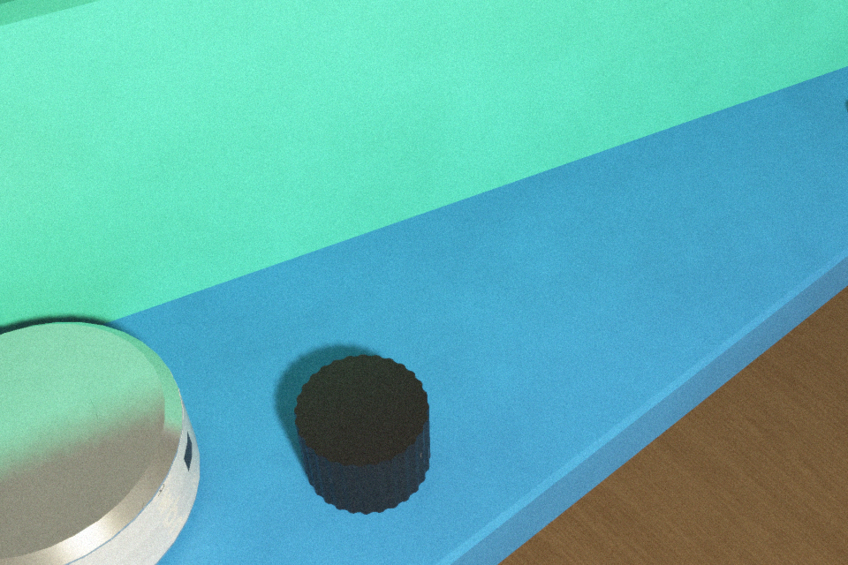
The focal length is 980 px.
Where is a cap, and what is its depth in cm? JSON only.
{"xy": [364, 433], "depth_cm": 27.9}
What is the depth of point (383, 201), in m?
0.363
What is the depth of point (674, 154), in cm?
39.6
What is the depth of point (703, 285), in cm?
34.9
